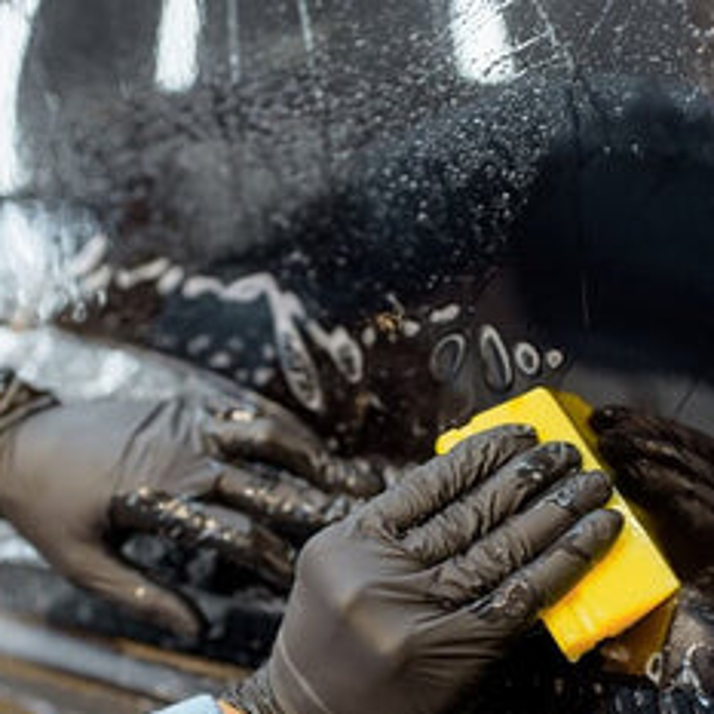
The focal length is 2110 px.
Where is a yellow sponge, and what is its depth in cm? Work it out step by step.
Position in the image: (623, 559)
Edge pixels: (528, 393), (626, 626)
Size in the image = √((626 − 528)² + (626 − 393)²) = 253 px
True size ≈ 10.5 cm
Depth = focal length × true size / size in the image = 2110 × 10.5 / 253 = 87.6 cm
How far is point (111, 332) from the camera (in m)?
1.147
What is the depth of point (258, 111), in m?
1.006
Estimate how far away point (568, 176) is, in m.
0.878
